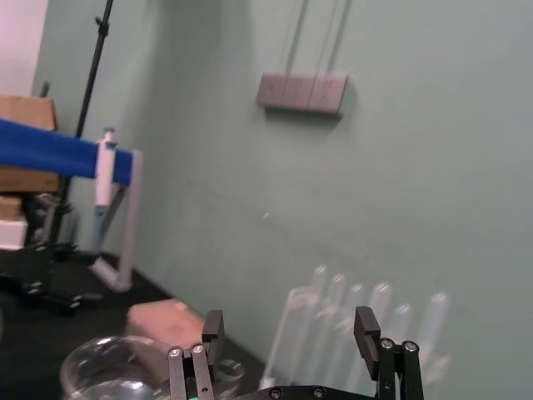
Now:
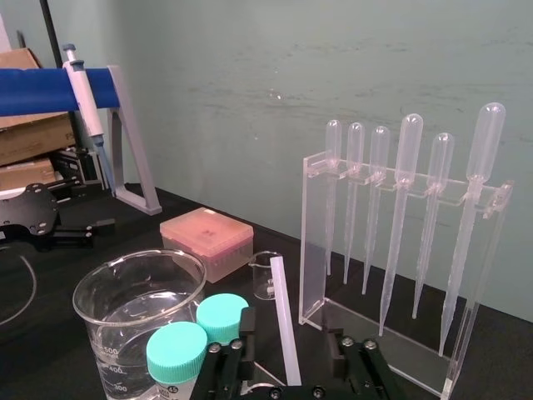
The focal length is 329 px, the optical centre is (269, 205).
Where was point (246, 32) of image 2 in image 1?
[253, 154]
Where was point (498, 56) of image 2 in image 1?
[448, 240]
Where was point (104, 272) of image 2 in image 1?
[92, 348]
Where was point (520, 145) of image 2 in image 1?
[458, 317]
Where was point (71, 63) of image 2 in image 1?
[106, 142]
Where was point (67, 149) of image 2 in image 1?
[42, 194]
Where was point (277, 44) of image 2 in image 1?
[277, 173]
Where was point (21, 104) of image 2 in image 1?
[48, 162]
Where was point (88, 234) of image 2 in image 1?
[74, 305]
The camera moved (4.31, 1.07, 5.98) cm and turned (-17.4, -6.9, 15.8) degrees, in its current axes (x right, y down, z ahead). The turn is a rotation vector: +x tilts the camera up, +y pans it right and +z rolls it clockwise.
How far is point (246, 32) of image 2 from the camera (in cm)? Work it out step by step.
Match in image 1: (253, 154)
Lens distortion: small
Without the rotation = (253, 154) rotated by (17.4, 6.9, -15.8) degrees = (264, 46)
Disparity in x = 264 - 246 = 18 px
Pixels from centre = 264 - 269 = -5 px
Depth = (focal length · move right - pixels from centre · move ahead) / disparity = (329 · 4.31 - (-5) · 5.98) / 18 = (1417.99 - (-29.9)) / 18 = 1447.89 / 18 = 80.4 cm
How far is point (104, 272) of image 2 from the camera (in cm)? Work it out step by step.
Match in image 1: (92, 348)
Lens distortion: small
Without the rotation = (92, 348) rotated by (17.4, 6.9, -15.8) degrees = (179, 268)
Disparity in x = 179 - 104 = 75 px
Pixels from centre = 179 - 269 = -90 px
Depth = (focal length · move right - pixels from centre · move ahead) / disparity = (329 · 4.31 - (-90) · 5.98) / 75 = (1417.99 - (-538.2)) / 75 = 1956.19 / 75 = 26.1 cm
